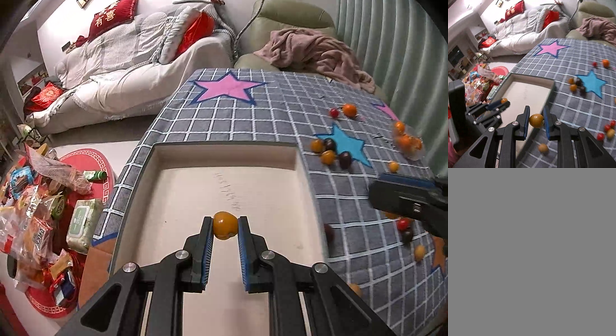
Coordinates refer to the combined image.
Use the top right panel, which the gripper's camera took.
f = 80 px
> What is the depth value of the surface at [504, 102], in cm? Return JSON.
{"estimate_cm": 19.5}
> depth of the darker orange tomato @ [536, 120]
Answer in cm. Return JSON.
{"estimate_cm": 9.8}
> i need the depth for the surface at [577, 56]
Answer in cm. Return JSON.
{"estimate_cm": 32.8}
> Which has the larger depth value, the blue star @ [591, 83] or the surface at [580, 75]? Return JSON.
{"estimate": "surface at [580, 75]"}
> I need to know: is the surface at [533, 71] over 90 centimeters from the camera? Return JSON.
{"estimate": false}
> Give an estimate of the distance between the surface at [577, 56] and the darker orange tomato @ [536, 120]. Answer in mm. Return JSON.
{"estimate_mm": 366}
